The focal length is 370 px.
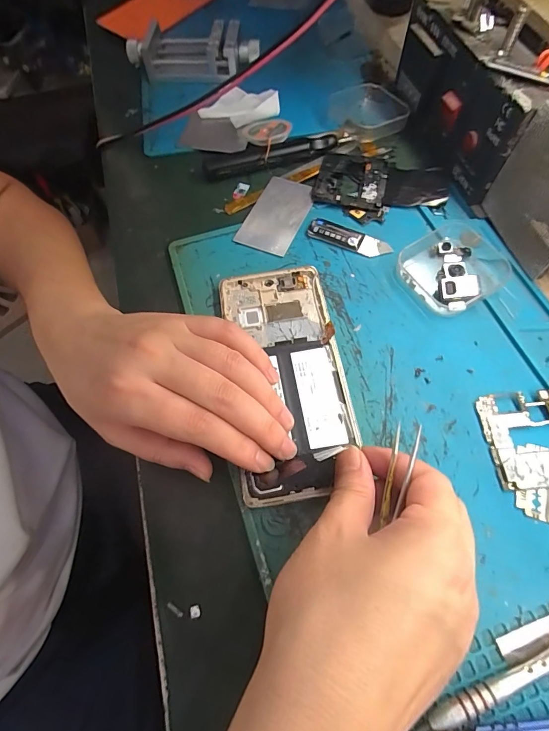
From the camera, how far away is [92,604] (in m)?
0.399

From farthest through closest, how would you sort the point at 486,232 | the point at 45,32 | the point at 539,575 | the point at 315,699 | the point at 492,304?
the point at 45,32
the point at 486,232
the point at 492,304
the point at 539,575
the point at 315,699

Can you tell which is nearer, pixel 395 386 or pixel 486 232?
pixel 395 386

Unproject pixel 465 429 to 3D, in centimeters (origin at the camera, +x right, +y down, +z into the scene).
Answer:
(11.9, 4.0, 23.3)

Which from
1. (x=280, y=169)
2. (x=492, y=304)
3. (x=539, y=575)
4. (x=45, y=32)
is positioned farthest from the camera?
(x=45, y=32)

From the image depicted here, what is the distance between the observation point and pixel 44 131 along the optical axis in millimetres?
834

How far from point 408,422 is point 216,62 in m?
0.402

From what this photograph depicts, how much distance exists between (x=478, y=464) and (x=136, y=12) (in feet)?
2.164

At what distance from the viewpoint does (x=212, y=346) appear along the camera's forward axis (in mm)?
213

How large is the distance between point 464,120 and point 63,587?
53.0 centimetres

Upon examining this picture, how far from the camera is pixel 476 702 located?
0.172 meters

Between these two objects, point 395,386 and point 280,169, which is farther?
point 280,169

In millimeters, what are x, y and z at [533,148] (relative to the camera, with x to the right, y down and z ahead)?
(170, -143, 246)

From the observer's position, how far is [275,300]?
27.6 cm

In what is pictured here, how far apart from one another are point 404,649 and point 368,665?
0.014m

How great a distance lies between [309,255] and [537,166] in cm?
16.2

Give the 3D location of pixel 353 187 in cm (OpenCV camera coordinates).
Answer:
(6.9, -15.5, 32.7)

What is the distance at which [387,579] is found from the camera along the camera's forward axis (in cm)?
13.2

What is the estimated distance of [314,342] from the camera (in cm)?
25.6

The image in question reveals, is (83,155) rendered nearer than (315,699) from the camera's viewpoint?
No

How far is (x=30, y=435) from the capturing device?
0.351 metres

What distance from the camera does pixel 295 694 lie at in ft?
0.379

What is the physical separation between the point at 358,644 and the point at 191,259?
266 mm
